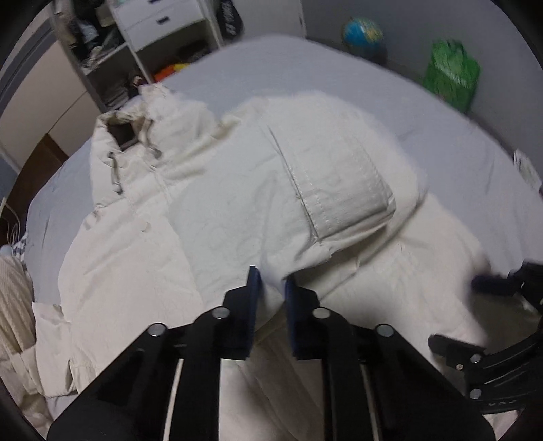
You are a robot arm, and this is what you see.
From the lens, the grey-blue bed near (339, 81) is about 34.6 centimeters away.
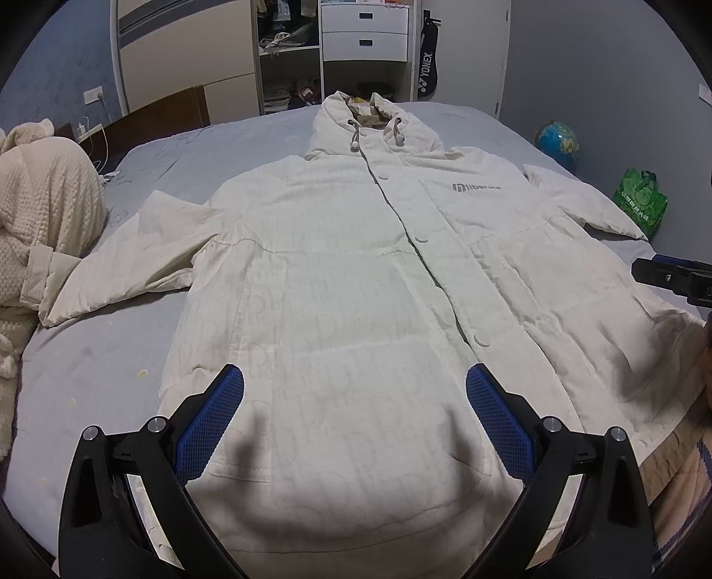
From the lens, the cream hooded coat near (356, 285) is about 22.7 centimeters away.
